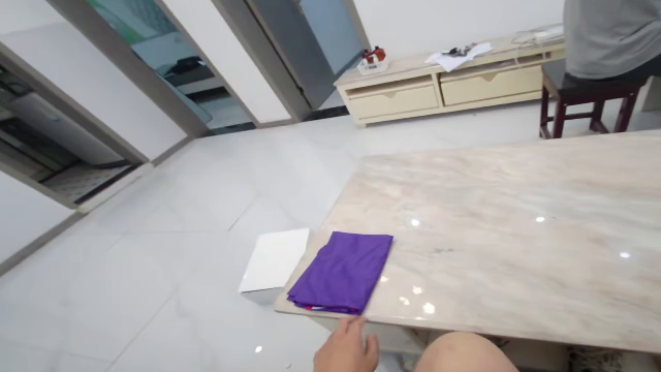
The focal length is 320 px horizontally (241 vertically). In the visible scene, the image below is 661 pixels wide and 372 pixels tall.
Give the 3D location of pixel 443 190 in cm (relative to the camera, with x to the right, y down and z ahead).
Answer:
(29.6, 1.5, 80.7)

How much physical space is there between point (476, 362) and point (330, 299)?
0.355 metres

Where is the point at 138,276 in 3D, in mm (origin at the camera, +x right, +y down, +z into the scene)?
(-965, 626, 1780)

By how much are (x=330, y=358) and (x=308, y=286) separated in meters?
0.235

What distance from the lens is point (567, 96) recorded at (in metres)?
1.088

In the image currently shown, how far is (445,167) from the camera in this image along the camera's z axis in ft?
2.944

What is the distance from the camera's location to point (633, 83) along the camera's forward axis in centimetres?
100.6

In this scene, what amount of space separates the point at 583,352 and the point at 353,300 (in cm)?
49.8

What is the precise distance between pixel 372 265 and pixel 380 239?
0.084m

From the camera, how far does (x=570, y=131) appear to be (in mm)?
1639

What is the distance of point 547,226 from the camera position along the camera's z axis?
578 mm

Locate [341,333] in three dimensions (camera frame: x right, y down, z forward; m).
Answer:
(0.018, 0.313, 0.493)

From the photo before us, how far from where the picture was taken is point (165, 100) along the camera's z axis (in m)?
3.453

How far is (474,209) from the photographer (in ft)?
2.288

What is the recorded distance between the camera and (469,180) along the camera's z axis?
79.9 cm

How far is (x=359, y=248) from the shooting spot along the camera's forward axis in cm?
70.9
